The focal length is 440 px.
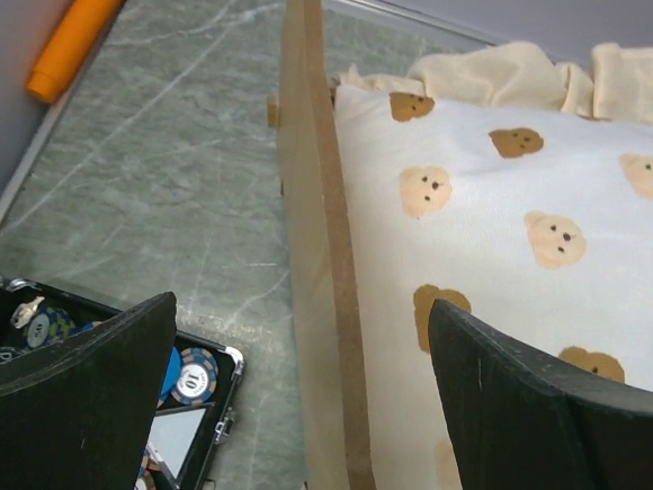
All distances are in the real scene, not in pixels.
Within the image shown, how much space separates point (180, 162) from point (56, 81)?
159 mm

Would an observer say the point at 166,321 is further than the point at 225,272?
No

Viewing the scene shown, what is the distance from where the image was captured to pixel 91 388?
0.303ft

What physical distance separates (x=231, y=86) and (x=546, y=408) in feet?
1.563

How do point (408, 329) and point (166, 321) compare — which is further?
point (408, 329)

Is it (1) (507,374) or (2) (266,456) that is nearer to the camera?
(1) (507,374)

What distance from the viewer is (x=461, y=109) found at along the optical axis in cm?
32.9

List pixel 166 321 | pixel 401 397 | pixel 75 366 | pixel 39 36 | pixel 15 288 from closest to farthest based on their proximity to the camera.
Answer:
pixel 75 366, pixel 166 321, pixel 401 397, pixel 15 288, pixel 39 36

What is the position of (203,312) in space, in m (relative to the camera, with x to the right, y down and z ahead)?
(-0.114, 0.062, 0.403)

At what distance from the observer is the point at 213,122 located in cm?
46.4

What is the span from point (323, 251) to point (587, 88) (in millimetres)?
346

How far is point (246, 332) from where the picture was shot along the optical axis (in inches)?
15.80

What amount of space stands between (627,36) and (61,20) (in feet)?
2.077

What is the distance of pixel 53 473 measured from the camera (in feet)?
0.260

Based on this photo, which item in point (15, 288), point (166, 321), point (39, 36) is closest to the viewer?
point (166, 321)

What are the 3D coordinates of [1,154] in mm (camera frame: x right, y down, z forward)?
(-328, -91, 436)

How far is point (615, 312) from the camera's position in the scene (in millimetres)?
241

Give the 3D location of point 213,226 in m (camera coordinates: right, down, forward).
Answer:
(-0.110, -0.017, 0.429)

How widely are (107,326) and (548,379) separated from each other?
99 millimetres

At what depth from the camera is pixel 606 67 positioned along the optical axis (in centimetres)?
40.0

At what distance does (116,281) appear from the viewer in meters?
0.402

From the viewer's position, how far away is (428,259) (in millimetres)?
266

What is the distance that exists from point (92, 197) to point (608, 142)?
0.437 meters
